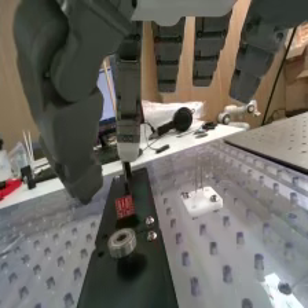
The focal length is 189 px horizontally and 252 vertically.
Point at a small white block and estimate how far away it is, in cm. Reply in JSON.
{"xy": [201, 202], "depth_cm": 21.0}
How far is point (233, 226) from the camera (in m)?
0.17
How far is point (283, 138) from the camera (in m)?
0.34
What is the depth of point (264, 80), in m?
2.78
